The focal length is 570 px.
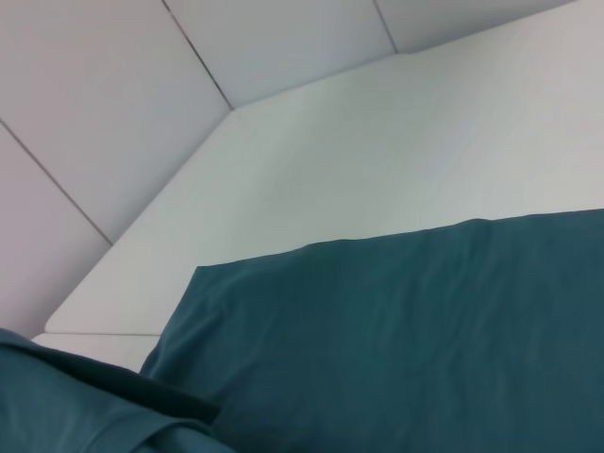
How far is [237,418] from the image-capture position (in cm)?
48.5

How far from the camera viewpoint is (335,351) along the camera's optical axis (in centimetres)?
49.1

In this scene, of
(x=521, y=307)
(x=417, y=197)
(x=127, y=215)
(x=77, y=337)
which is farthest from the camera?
(x=127, y=215)

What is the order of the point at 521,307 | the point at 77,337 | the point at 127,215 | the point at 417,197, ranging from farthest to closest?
the point at 127,215, the point at 77,337, the point at 417,197, the point at 521,307

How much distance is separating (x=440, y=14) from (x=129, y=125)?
1.851ft

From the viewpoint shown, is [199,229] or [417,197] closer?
[417,197]

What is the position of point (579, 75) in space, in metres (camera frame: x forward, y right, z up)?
(0.643, 0.303, 0.171)

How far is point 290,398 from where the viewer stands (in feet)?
1.555

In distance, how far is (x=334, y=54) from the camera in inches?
40.87

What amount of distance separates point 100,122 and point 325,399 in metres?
0.723

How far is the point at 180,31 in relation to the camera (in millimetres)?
1116

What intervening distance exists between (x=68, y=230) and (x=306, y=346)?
0.583 meters

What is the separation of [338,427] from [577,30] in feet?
1.952

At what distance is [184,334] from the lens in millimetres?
614

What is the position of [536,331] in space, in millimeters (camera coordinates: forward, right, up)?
(407, 162, -72)

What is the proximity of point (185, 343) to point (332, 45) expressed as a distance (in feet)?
2.110

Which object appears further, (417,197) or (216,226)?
(216,226)

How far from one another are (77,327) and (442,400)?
1.860 feet

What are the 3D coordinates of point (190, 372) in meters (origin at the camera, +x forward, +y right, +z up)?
(0.564, -0.115, -0.140)

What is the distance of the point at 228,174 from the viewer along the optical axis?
3.149 ft

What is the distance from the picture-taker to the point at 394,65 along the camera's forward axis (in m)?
0.965

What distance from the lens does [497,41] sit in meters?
0.827

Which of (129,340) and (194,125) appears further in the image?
(194,125)
